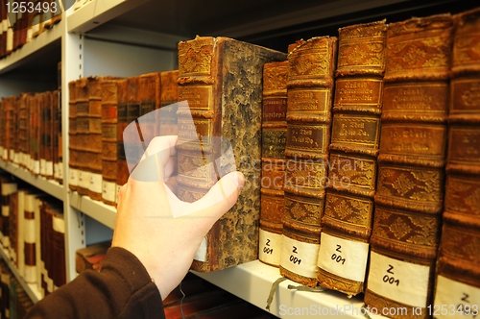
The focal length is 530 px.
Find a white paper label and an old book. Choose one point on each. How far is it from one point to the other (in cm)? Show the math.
White paper label: at (398, 280), depth ≈ 39.4 cm
Old book: at (352, 158), depth ≈ 41.7 cm
Gap across the image ≈ 9.6 cm
Depth gap = 41.7 − 39.4 = 2.3 cm
Distance = √(gap across the image² + depth gap²) = √(9.6² + 2.3²) = 9.9 cm
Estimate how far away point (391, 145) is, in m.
0.392
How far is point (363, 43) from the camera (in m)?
0.410
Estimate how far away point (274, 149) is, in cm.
48.9
